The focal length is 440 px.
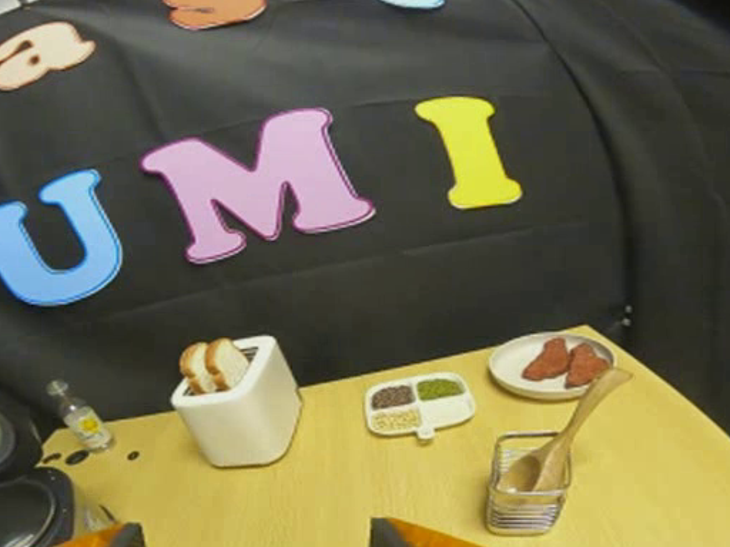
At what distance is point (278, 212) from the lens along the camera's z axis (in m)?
0.767

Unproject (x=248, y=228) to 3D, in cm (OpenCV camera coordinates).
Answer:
(-20.4, -9.7, 76.5)

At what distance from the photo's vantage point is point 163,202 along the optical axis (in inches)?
28.33

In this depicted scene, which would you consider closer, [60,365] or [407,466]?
[407,466]

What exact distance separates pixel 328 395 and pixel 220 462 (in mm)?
245

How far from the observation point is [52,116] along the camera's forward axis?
616 mm

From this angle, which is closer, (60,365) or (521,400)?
(521,400)

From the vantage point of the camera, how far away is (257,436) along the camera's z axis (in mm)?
537

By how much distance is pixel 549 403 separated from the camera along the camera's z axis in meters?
0.578

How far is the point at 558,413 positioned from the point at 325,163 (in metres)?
0.593

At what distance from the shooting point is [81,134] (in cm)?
64.5

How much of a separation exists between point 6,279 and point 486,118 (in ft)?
3.475

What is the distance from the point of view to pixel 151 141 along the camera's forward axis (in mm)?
682

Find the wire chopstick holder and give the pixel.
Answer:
(528, 502)

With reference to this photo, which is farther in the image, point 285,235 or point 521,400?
point 285,235

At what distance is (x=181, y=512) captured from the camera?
0.465 m

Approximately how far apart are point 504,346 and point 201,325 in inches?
22.76

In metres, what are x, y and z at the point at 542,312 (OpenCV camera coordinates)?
(0.411, 0.070, 0.915)
